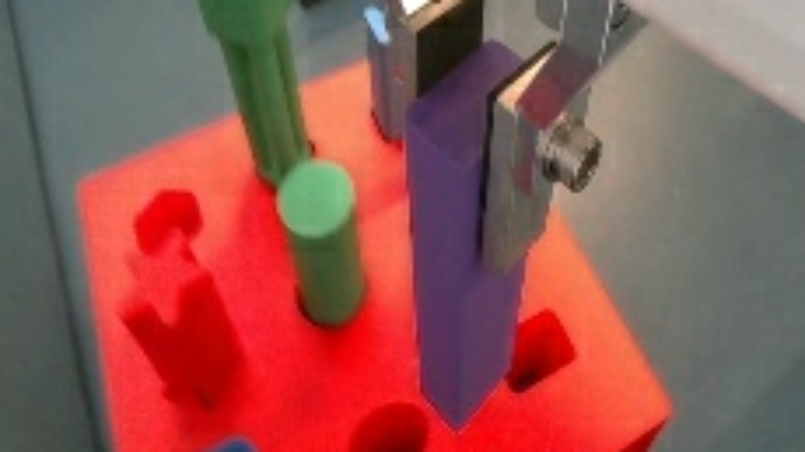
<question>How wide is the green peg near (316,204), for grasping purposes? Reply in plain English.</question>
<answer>I'd say 1.0 inches.</answer>
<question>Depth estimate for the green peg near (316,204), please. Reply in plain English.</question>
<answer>That's 9.1 inches.</answer>
